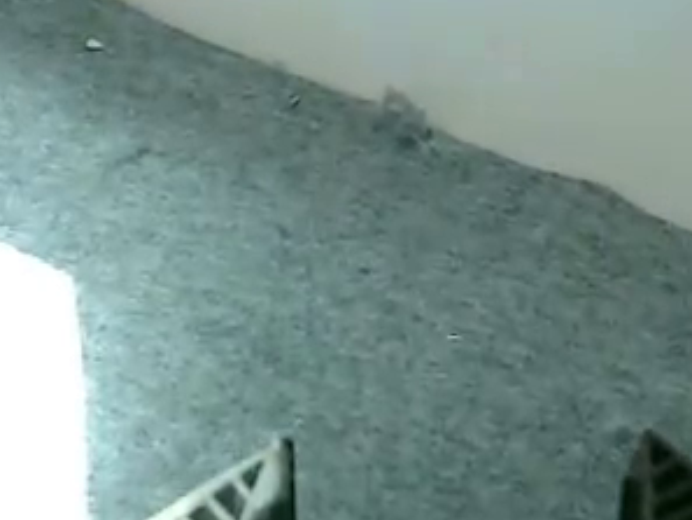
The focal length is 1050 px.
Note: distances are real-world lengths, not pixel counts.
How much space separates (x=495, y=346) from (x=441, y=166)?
5.19 inches

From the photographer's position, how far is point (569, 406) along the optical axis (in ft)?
1.207

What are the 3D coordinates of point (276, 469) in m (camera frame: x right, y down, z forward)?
(-0.008, 0.024, 0.120)

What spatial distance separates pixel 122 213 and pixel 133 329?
2.85 inches

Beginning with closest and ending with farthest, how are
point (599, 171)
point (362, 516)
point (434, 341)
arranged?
1. point (362, 516)
2. point (434, 341)
3. point (599, 171)

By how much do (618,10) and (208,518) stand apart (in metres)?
0.400

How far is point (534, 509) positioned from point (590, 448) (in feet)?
0.127

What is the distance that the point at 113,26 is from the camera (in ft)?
1.826

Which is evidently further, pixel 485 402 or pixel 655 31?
pixel 655 31

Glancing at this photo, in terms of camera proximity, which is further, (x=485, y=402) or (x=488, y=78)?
(x=488, y=78)

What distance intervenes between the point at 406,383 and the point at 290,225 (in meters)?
0.102

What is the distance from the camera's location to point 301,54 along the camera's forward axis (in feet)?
1.796

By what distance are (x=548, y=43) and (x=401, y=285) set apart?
0.149m

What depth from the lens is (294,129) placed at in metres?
0.503

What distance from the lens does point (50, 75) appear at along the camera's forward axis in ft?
1.661

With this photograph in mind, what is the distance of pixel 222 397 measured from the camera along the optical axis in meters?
0.346

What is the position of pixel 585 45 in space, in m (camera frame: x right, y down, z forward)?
(0.109, -0.097, 0.476)

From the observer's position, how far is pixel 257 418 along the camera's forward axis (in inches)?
13.40

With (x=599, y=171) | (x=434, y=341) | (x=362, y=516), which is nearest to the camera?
(x=362, y=516)

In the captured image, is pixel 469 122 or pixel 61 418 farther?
pixel 469 122

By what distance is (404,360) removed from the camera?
376mm

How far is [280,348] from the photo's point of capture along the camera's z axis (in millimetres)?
370

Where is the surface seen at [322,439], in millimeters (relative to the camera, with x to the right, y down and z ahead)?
(-7, 58, 337)
